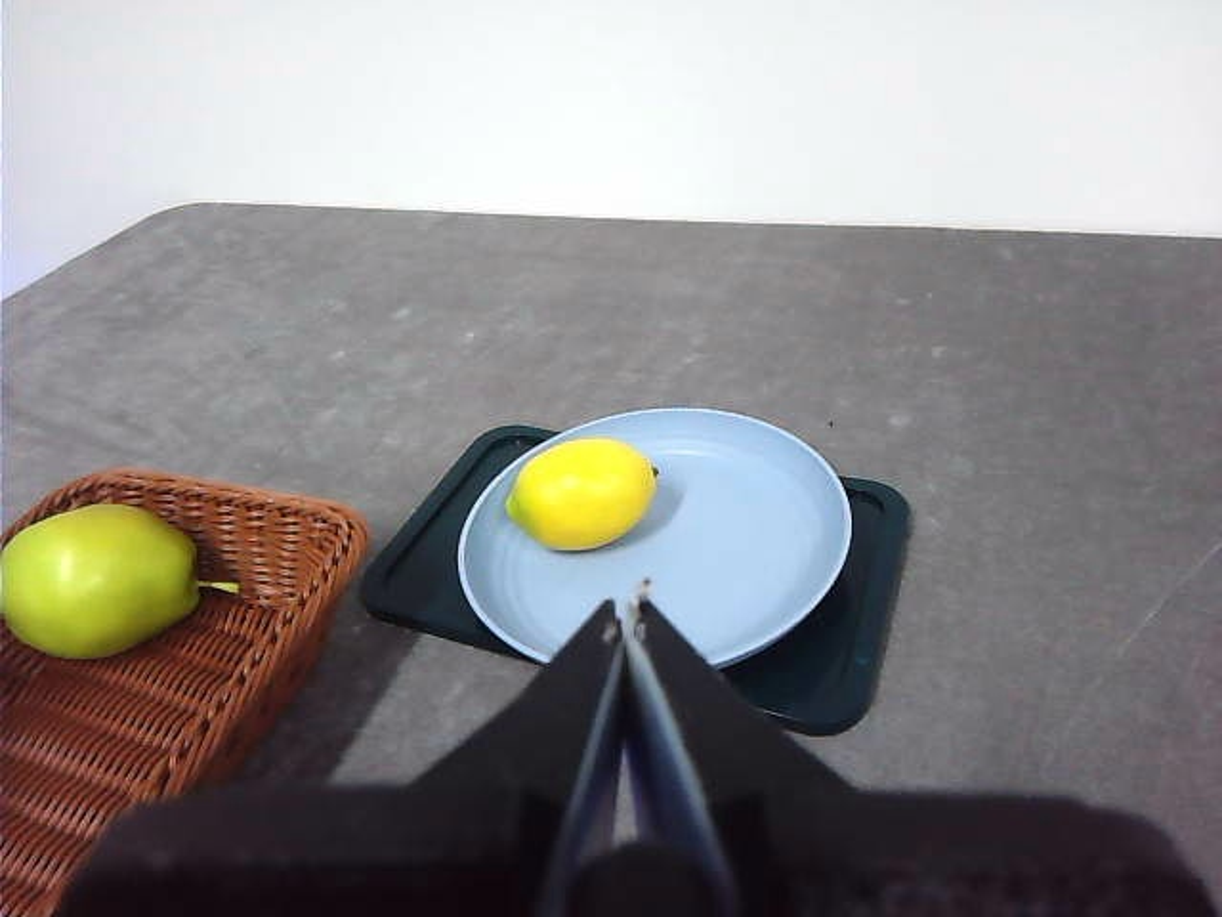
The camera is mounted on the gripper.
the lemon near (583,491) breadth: 0.074 metres
